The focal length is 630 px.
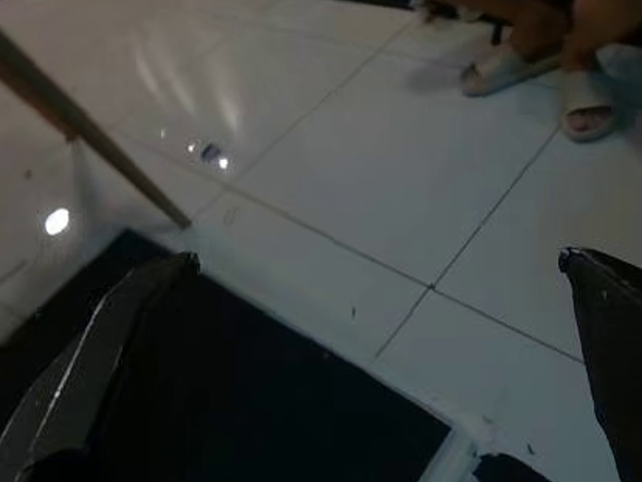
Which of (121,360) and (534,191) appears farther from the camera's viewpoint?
(534,191)

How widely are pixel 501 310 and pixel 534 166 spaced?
1.033 ft

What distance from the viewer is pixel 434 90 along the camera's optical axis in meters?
1.370

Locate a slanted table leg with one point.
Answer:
(24,90)

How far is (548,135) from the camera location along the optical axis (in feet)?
3.871

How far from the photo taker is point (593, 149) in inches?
44.42

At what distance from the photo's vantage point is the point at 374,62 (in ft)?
4.971

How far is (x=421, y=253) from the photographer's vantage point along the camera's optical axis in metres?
1.088

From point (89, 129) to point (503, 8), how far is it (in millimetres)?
828

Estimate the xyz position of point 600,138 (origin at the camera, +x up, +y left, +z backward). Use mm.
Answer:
(188, -512, -1140)

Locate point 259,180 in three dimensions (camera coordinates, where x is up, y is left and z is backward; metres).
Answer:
(0.130, 0.129, -1.343)

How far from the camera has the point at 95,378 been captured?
79 millimetres

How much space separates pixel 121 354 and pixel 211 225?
1227 mm

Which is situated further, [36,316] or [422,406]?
[36,316]

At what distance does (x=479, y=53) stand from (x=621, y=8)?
1.722 feet

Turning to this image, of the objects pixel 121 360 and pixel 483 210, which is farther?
pixel 483 210

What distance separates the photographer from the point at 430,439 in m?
0.877

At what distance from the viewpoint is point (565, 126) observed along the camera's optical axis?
1167 mm
